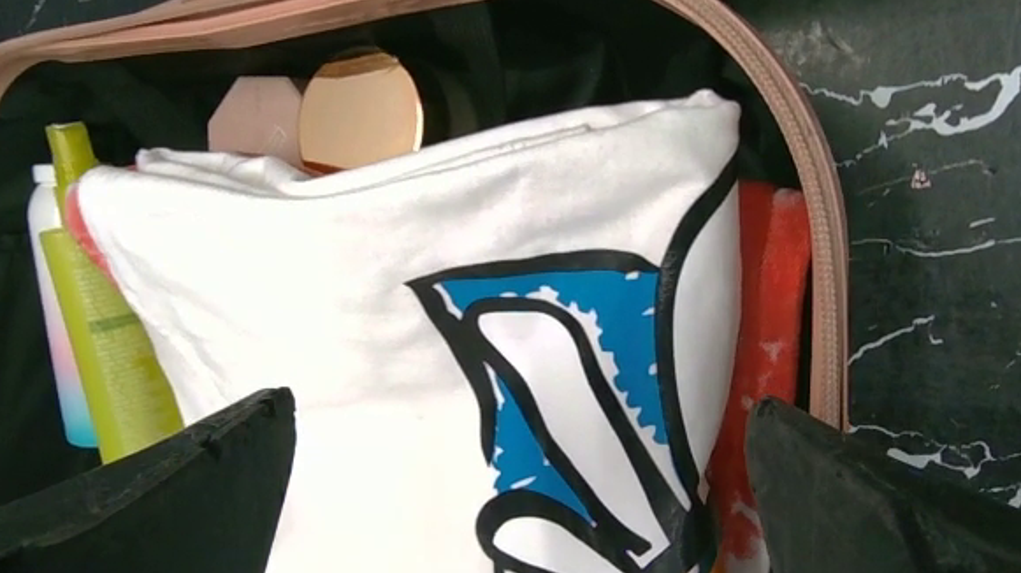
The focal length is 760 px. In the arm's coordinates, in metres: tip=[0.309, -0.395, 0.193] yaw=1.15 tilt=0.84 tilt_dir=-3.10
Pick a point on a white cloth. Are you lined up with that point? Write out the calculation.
White cloth: at (478, 290)
Going straight down, the gripper lands at: (604, 361)
Error right in the image: about -0.036 m
Error up in the image: about 0.016 m
Image right, in the arm's axes = (cos(yaw), sin(yaw)) = (cos(1.15), sin(1.15)) = (0.408, 0.913)
Image up, in the arm's axes = (-sin(yaw), cos(yaw)) = (-0.913, 0.408)
Move = error right * image right + error up * image up = -0.036 * (0.408, 0.913) + 0.016 * (-0.913, 0.408) = (-0.029, -0.026) m
New position = tip + move = (0.309, -0.395) + (-0.029, -0.026) = (0.280, -0.421) m
Distance to move = sqrt((-0.029)^2 + (-0.026)^2) = 0.039 m
Lined up (within 0.02 m)? 0.039 >= 0.02, so no
